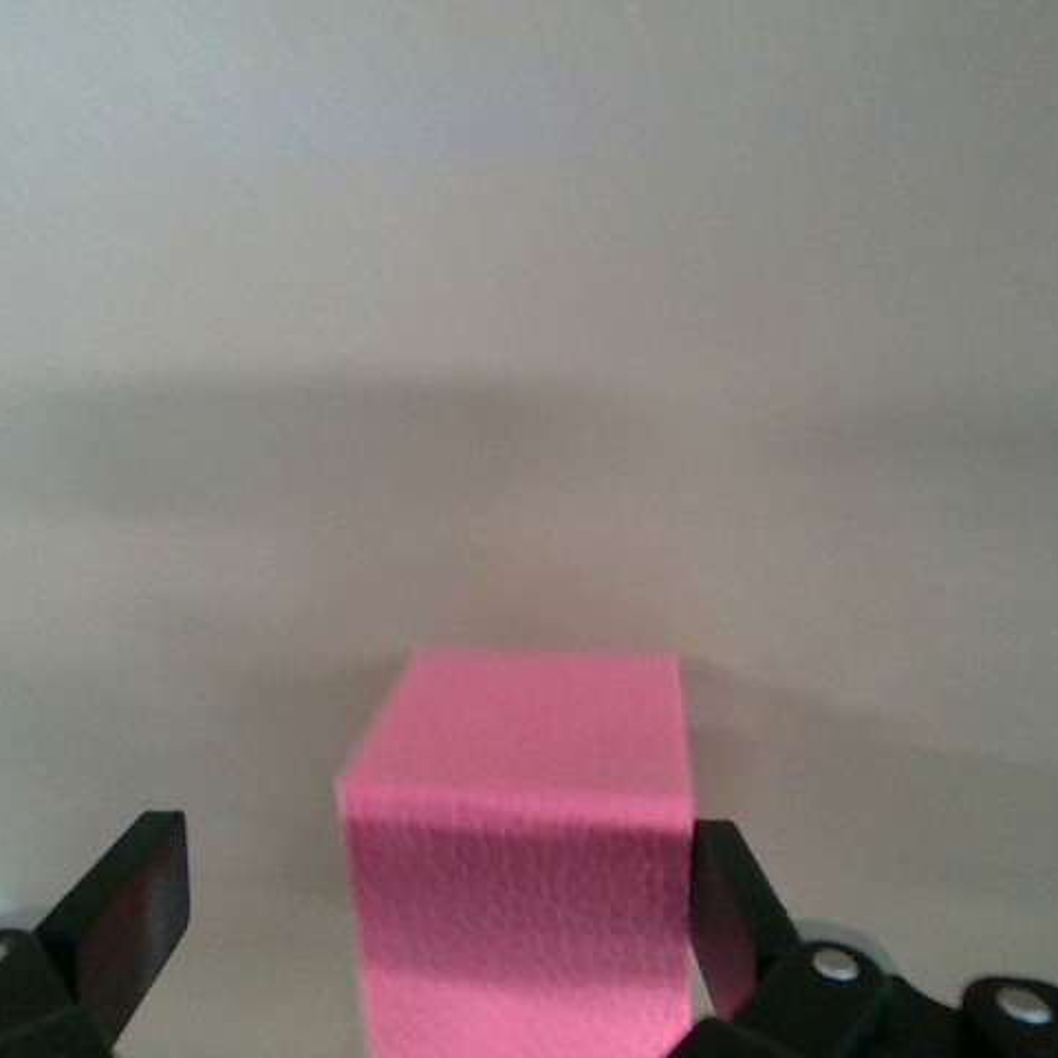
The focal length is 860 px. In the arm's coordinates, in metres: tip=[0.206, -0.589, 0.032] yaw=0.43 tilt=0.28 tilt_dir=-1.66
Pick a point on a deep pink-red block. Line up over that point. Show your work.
Deep pink-red block: at (521, 849)
Going straight down, the gripper lands at: (440, 861)
Error right in the picture ≈ 0.018 m
Error up in the picture ≈ 0.017 m
Picture right, in the arm's axes = (cos(yaw), sin(yaw)) = (cos(0.43), sin(0.43)) = (0.909, 0.417)
Picture up, in the arm's axes = (-sin(yaw), cos(yaw)) = (-0.417, 0.909)
Move = error right · picture right + error up · picture up = 0.018 · (0.909, 0.417) + 0.017 · (-0.417, 0.909) = (0.009, 0.023) m
Target = tip + move = (0.206, -0.589) + (0.009, 0.023) = (0.215, -0.566) m
Length of the move = √(0.009² + 0.023²) = 0.025 m
Already lined up (within 0.02 m)? 0.025 ≥ 0.02, so no
